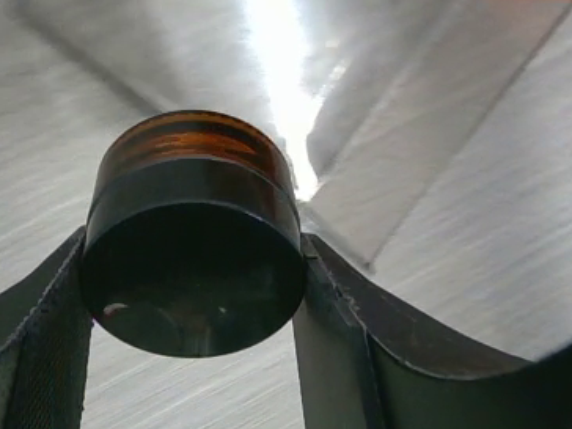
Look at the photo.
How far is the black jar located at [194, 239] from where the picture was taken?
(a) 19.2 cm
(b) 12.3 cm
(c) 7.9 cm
b
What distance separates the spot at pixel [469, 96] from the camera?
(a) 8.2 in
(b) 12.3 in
b
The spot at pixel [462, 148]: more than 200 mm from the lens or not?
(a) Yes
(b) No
a
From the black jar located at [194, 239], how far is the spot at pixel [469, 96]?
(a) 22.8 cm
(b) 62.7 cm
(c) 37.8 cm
a
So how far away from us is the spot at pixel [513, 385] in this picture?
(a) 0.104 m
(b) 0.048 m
b
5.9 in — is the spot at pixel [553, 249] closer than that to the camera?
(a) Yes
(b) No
b
